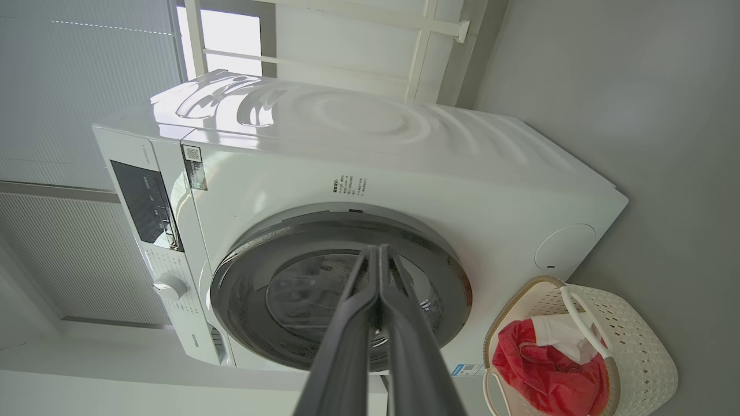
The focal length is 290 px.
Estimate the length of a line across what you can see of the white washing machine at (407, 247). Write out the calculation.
Actual size ≈ 78.9 cm
Edge pixels: (125, 202), (571, 273)
Apparent size = √((571 - 125)² + (273 - 202)²) = 452 px
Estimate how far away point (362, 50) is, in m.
1.161
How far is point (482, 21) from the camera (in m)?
1.008
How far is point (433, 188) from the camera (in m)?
0.428
